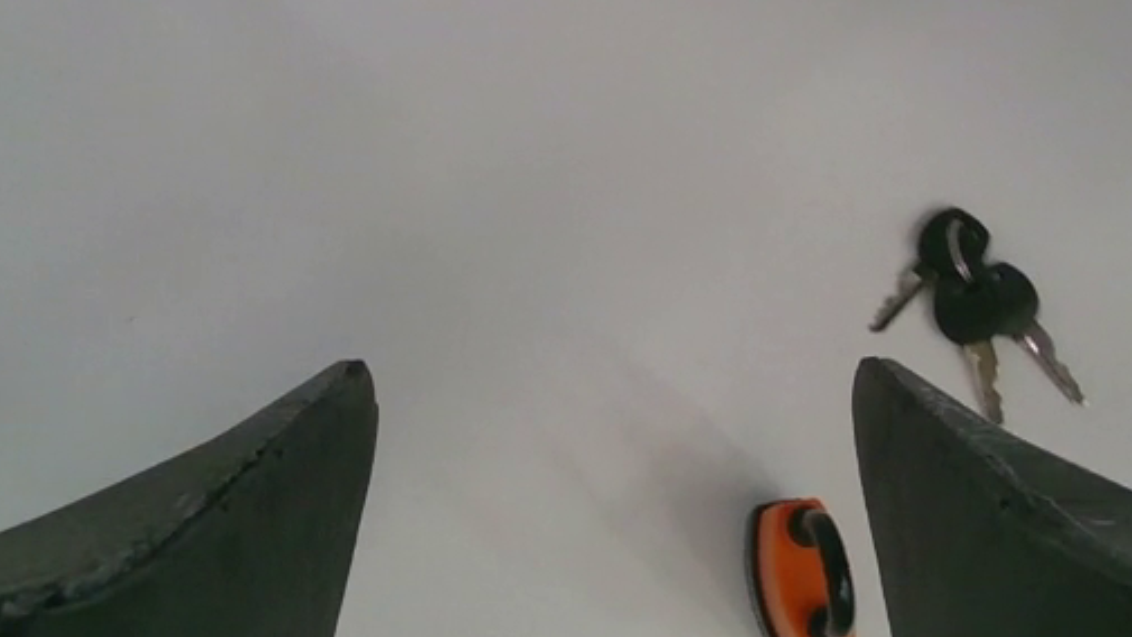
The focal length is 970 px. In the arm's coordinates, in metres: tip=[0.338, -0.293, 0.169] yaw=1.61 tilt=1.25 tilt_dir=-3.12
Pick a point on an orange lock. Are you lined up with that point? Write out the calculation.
Orange lock: at (799, 555)
Where the gripper would land if it went straight down: (599, 508)
Offset right in the picture ≈ 0.053 m
Offset up in the picture ≈ -0.017 m
Picture right, in the arm's axes = (cos(yaw), sin(yaw)) = (cos(1.61), sin(1.61)) = (-0.039, 0.999)
Picture up, in the arm's axes = (-sin(yaw), cos(yaw)) = (-0.999, -0.039)
Move = offset right · picture right + offset up · picture up = 0.053 · (-0.039, 0.999) + (-0.017) · (-0.999, -0.039) = (0.015, 0.054) m
Goal = tip + move = (0.338, -0.293) + (0.015, 0.054) = (0.353, -0.239) m
Length of the move = √(0.015² + 0.054²) = 0.056 m
Lined up (within 0.02 m)? 0.056 ≥ 0.02, so no
